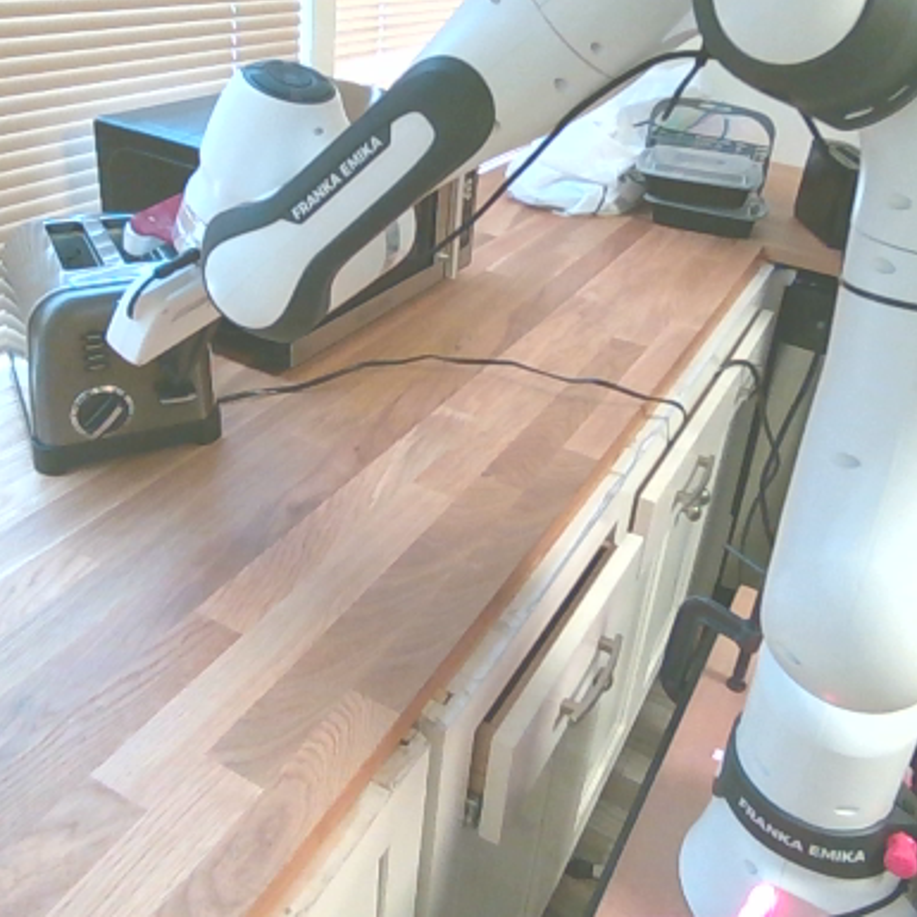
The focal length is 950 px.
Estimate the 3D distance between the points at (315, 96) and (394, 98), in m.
0.153
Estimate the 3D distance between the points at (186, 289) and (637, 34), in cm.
41.5
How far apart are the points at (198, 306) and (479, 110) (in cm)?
35.7
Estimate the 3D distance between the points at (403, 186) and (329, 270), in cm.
8.2
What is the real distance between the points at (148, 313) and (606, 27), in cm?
42.0
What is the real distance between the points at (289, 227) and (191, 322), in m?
0.235
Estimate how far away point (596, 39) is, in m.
0.530
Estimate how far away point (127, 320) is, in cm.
74.8
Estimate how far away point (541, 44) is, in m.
0.543
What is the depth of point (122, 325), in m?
0.752
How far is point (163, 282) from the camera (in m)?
0.742
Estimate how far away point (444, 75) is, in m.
0.547
